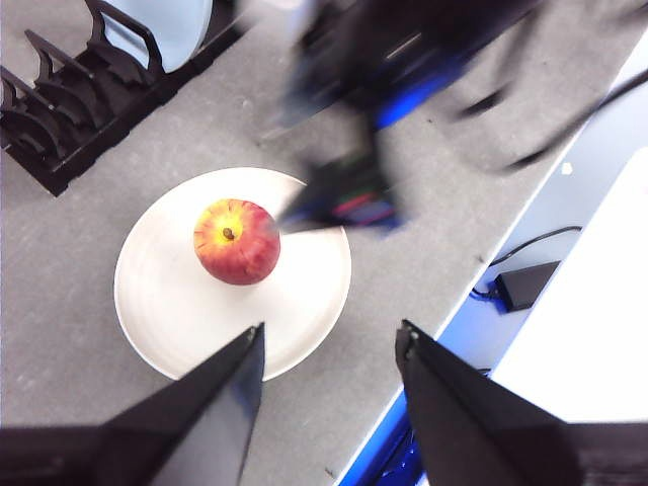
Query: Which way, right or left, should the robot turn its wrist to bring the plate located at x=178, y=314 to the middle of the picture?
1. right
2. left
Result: 2. left
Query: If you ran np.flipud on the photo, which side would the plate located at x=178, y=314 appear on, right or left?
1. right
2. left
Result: 2. left
